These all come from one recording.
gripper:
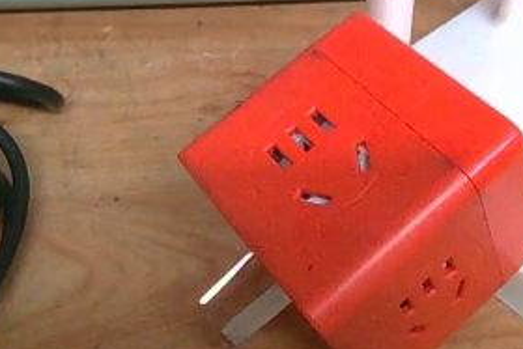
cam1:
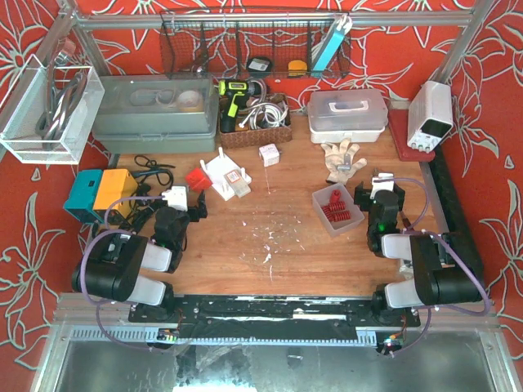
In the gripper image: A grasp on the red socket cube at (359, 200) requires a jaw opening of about 5.7 cm.
